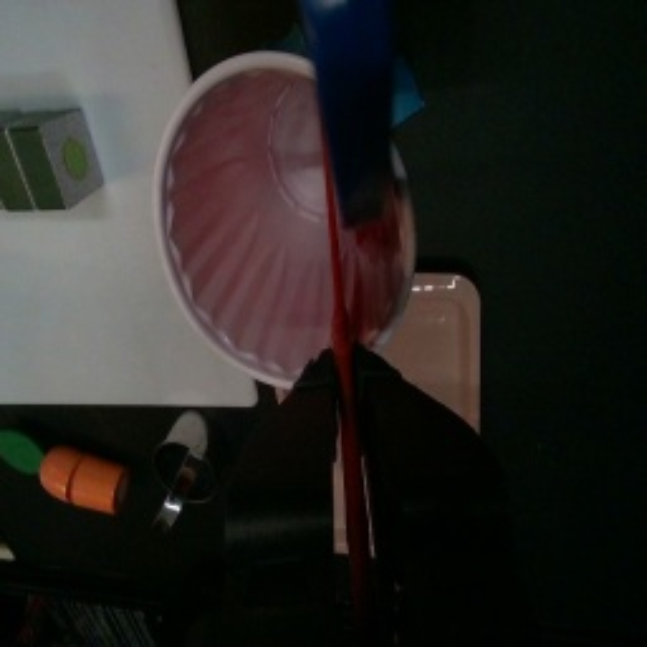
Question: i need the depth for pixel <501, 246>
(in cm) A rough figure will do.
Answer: About 26 cm from the camera.

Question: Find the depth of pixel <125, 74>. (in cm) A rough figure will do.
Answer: It's roughly 25 cm from the lens.

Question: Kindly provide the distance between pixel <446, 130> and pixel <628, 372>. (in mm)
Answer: About 191 mm.

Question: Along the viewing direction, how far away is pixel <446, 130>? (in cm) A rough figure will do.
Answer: Depth: 24 cm.

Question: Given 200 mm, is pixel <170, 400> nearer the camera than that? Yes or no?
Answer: No

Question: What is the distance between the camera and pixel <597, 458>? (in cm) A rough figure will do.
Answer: Looks like 32 cm.

